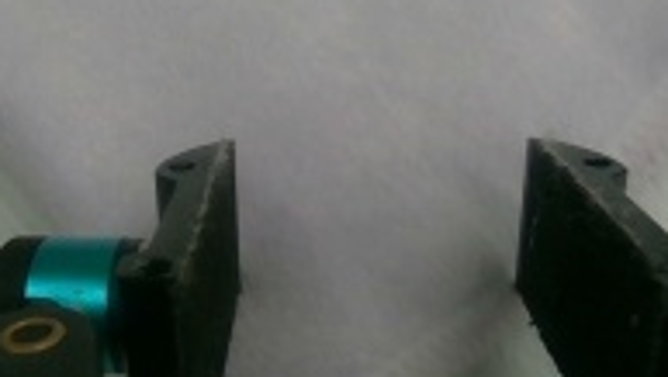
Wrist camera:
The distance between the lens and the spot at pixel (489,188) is 125 millimeters.
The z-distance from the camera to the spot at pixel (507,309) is 115 millimeters.
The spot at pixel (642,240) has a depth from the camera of 73 millimeters.
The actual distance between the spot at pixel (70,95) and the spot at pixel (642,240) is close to 102 millimeters.
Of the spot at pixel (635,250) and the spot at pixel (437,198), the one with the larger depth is the spot at pixel (437,198).
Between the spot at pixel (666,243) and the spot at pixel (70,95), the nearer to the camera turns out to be the spot at pixel (666,243).
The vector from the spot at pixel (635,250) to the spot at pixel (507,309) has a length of 44 millimeters.
